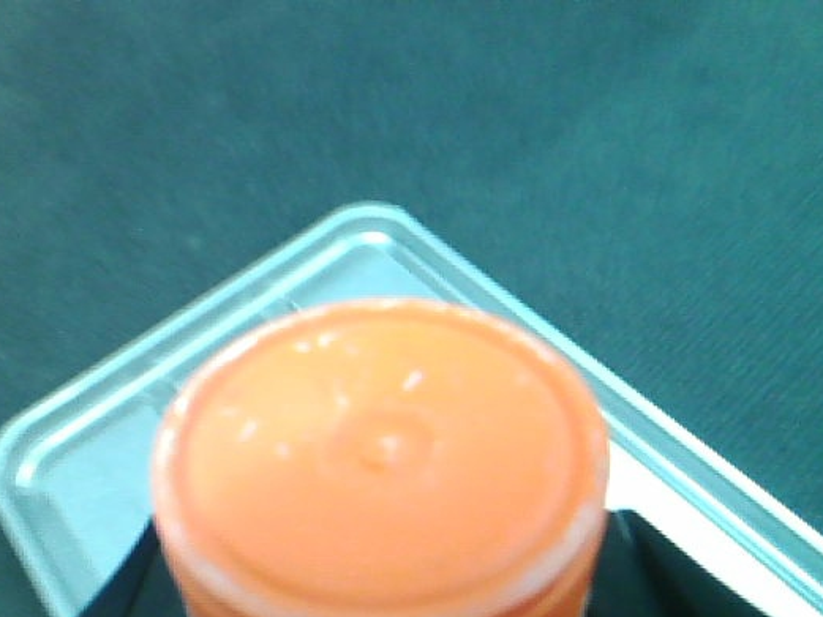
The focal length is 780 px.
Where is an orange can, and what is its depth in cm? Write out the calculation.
Position in the image: (378, 472)
Edges: (157, 528), (602, 528)
Span in pixels = 602 - 157 = 445 px
Actual span ≈ 3.9 cm
Distance = focal length * actual span / span in pixels = 780 * 3.9 / 445 = 6.8 cm
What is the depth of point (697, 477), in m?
0.196
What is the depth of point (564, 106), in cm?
28.2
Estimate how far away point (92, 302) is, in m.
0.256
